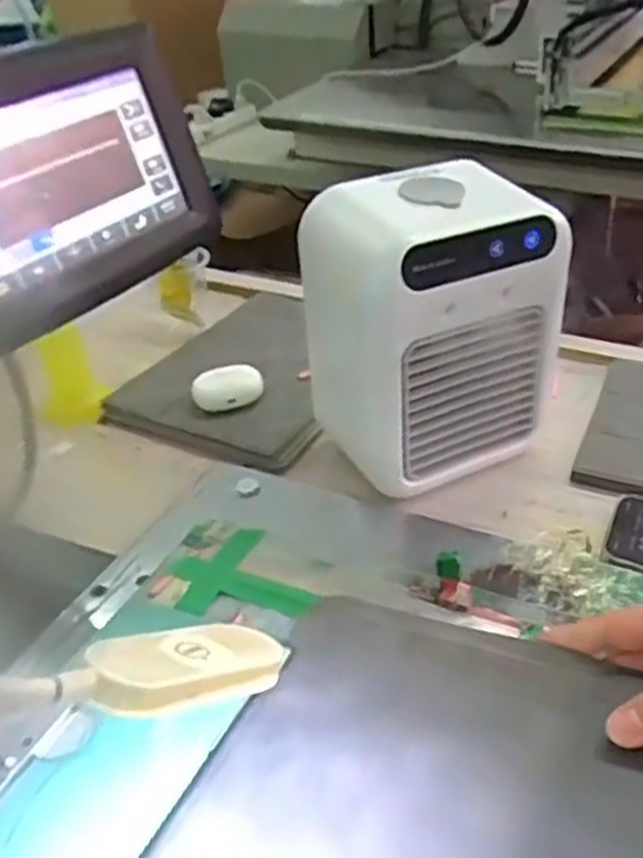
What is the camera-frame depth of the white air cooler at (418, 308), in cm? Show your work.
Edge pixels: (437, 162), (437, 488)
Physical size across the view: about 24.1 cm
Apparent size = 488 - 162 = 326 px
Focal length: about 810 px
Distance from the camera = focal length * physical size / apparent size = 810 * 24.1 / 326 = 59.9 cm
